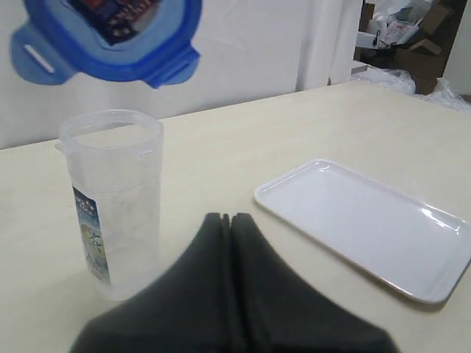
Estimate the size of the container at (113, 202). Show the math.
True size ≈ 18.1 cm
Opposite edges: (110, 110), (110, 298)
Size in the image = 298 - 110 = 188 px
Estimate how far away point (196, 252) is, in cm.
8.8
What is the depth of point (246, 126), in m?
0.759
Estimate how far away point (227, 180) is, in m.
0.560
